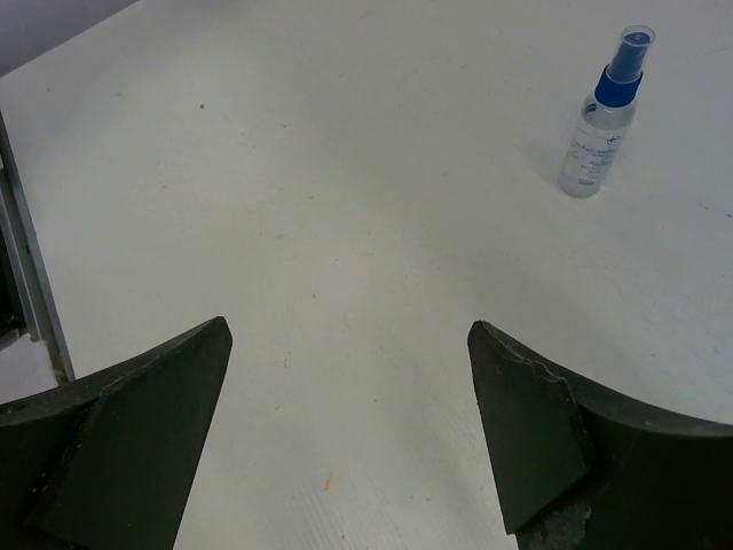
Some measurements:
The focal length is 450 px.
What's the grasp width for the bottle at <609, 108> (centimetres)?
3.0 centimetres
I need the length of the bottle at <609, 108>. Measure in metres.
0.126 metres
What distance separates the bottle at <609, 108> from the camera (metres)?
0.273 metres
